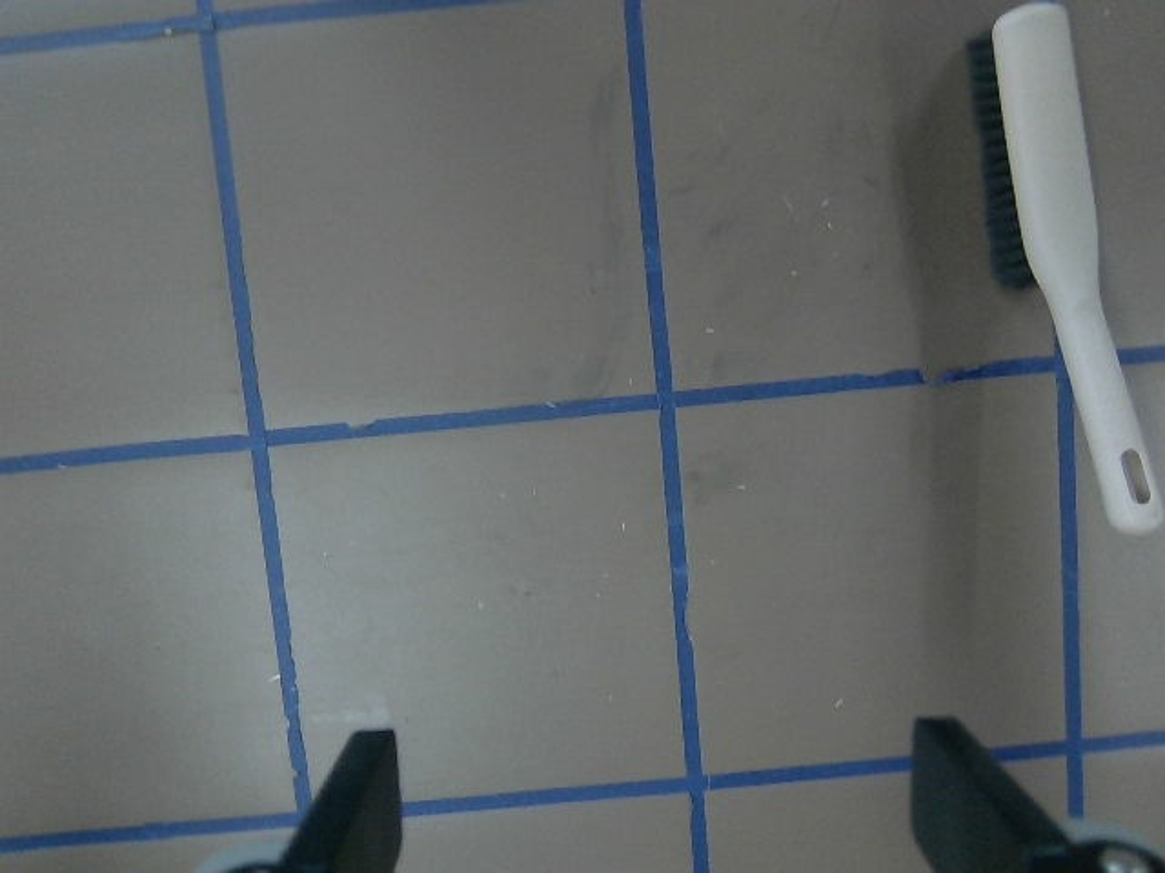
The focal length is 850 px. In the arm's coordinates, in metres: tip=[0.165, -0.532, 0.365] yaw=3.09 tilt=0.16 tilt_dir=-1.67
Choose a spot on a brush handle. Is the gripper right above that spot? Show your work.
Brush handle: at (1118, 453)
Spot straight below the gripper: (610, 564)
Gap right in the picture: about 0.252 m
Gap up in the picture: about 0.057 m
Picture right, in the arm's axes = (cos(yaw), sin(yaw)) = (cos(3.09), sin(3.09)) = (-0.999, 0.052)
Picture up, in the arm's axes = (-sin(yaw), cos(yaw)) = (-0.052, -0.999)
Move = gap right * picture right + gap up * picture up = 0.252 * (-0.999, 0.052) + 0.057 * (-0.052, -0.999) = (-0.255, -0.044) m
New position = tip + move = (0.165, -0.532) + (-0.255, -0.044) = (-0.090, -0.576) m
Distance to move = sqrt((-0.255)^2 + (-0.044)^2) = 0.259 m
Lined up (within 0.02 m)? 0.259 >= 0.02, so no
